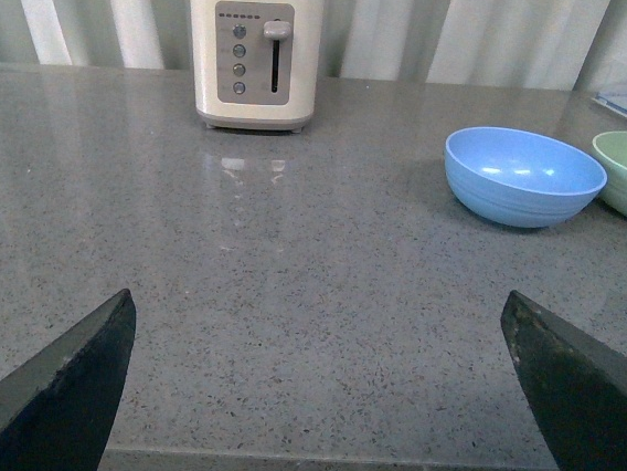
Quick one: depth of the green bowl @ column 616, row 196? Answer: approximately 16.2 inches
Forward gap along the gripper's pointing direction between gripper tips and the blue bowl @ column 524, row 174? Answer: approximately 12.9 inches
teleop check: sideways distance from claw to the blue bowl @ column 524, row 174? Answer: right: 9.8 inches
Is the green bowl @ column 616, row 196 to the gripper's left or to its right? Answer: right
